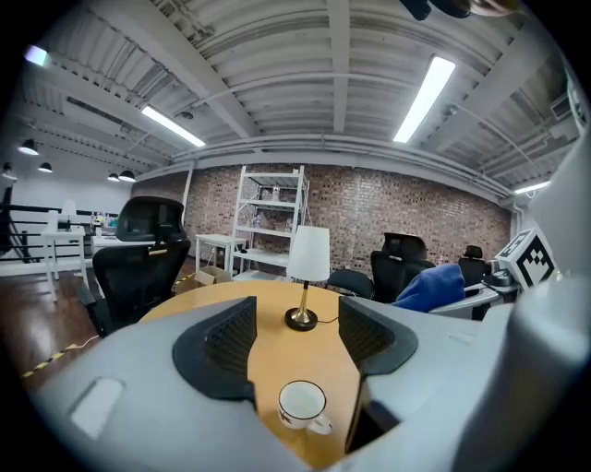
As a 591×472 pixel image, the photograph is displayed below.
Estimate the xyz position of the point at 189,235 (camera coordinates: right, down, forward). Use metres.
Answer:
(-2.687, 0.085, 2.988)

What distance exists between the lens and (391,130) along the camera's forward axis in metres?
1.66

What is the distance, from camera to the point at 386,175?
85.19 inches

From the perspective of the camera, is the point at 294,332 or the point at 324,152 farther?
the point at 324,152

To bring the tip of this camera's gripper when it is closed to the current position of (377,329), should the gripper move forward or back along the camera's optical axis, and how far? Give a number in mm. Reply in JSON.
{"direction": "back", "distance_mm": 59}

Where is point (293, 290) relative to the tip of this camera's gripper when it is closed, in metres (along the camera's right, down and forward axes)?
(-0.032, 0.295, 0.677)

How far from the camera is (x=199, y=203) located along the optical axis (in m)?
2.93

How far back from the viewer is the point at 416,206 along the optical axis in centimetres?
204.6

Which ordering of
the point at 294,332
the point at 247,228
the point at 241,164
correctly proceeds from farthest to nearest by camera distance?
the point at 241,164
the point at 247,228
the point at 294,332

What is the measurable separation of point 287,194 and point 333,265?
59.20 inches

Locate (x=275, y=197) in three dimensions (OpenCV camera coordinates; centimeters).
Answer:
(-32.4, -51.9, 204.5)

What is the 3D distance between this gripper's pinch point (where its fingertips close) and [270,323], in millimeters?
471

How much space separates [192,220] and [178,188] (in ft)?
3.55

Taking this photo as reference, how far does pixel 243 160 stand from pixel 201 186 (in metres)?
1.28

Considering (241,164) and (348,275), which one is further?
(241,164)

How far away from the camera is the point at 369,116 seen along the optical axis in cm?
154.3

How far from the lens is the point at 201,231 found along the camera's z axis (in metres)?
2.90

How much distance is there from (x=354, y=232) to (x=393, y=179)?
4.087ft

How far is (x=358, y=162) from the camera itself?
221.2cm

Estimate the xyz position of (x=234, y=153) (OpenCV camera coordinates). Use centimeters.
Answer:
(-140.1, -175.3, 270.3)

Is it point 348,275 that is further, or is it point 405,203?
point 405,203

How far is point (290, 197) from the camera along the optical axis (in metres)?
2.49

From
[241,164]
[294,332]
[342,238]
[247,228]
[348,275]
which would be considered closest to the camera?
[294,332]

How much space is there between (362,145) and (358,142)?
0.361ft

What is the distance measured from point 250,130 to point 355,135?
72.02 inches

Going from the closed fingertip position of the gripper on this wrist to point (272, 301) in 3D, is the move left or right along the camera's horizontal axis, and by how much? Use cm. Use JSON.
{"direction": "left", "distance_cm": 12.6}

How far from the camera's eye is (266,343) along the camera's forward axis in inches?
14.15
